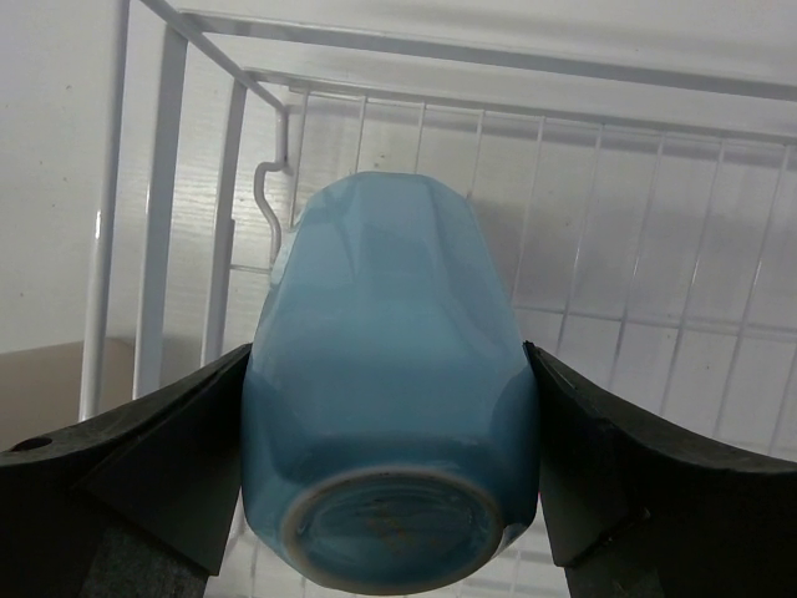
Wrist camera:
Horizontal alignment with the dish rack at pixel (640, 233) requires moving which way, left or right?
I'd say right.
Determine the left-right offset of the light blue cup from the fingertips. Report lengths in cm.
I'd say 0.3 centimetres right.
In the direction the fingers point, how far is the dish rack ahead of the jaws? Report lengths in cm.
That'd be 10.8 centimetres.
